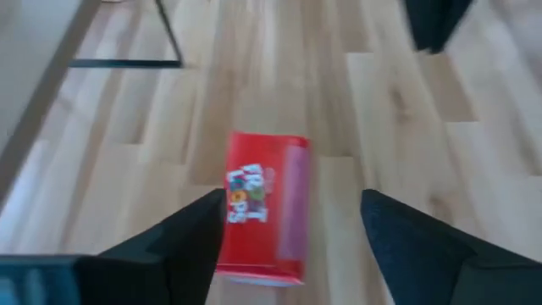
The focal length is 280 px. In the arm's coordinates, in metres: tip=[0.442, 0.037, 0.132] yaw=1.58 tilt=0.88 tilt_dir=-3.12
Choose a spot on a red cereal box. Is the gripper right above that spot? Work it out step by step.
Red cereal box: at (266, 182)
Going straight down, the gripper lands at: (296, 215)
Offset right in the picture: about -0.014 m
Offset up in the picture: about 0.015 m
Picture right, in the arm's axes = (cos(yaw), sin(yaw)) = (cos(1.58), sin(1.58)) = (-0.009, 1.000)
Picture up, in the arm's axes = (-sin(yaw), cos(yaw)) = (-1.000, -0.009)
Move = offset right * picture right + offset up * picture up = -0.014 * (-0.009, 1.000) + 0.015 * (-1.000, -0.009) = (-0.015, -0.014) m
Goal = tip + move = (0.442, 0.037) + (-0.015, -0.014) = (0.427, 0.023) m
Distance to move = sqrt((-0.015)^2 + (-0.014)^2) = 0.021 m
Lined up (within 0.02 m)? 0.021 >= 0.02, so no
